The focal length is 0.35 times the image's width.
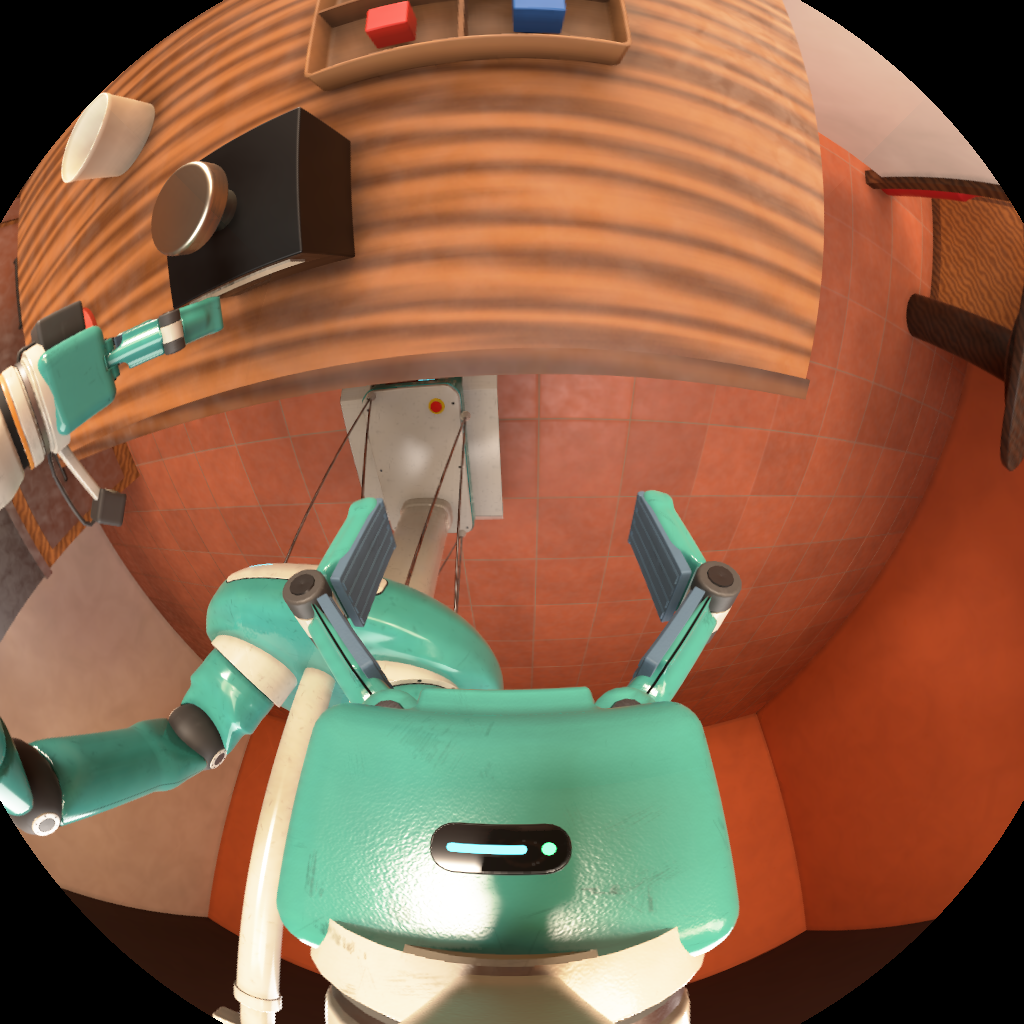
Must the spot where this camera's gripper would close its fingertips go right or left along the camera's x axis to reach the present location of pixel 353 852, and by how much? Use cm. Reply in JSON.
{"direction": "left", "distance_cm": 2.2}

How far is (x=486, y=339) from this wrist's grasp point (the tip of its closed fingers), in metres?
0.207

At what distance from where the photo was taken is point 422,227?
0.217 metres

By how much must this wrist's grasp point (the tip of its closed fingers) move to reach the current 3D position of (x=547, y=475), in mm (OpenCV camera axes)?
(135, -141, 1196)

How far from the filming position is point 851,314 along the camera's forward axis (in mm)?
825

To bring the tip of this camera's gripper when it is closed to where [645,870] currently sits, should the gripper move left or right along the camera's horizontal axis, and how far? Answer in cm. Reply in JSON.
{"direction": "right", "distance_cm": 1.9}

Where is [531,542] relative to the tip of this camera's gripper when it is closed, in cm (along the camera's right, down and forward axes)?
(8.5, 12.9, 139.1)

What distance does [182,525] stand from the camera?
1.499 m

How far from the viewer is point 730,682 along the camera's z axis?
255.2 cm

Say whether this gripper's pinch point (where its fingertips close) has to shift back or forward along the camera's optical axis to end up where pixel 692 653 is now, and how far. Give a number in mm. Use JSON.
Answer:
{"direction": "back", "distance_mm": 58}

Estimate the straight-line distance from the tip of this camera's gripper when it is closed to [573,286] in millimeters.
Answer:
226

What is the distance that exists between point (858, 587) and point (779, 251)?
3209mm

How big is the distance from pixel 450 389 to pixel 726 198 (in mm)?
823

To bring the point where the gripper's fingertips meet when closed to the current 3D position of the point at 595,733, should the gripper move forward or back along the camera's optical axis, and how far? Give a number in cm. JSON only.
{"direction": "back", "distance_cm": 9.0}

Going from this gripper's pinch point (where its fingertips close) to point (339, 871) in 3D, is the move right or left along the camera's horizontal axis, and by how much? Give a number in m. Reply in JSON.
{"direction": "left", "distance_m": 0.023}

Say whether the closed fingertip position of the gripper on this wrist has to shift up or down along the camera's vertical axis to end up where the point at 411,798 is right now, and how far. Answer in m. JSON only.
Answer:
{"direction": "down", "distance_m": 0.039}

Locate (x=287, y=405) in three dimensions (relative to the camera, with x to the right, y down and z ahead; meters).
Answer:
(-0.868, -0.412, 1.138)

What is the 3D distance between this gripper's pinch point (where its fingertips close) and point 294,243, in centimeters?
22.3

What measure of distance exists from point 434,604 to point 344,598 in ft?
1.166

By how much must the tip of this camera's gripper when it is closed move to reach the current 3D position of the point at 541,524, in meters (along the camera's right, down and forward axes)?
(0.123, 0.049, 1.333)
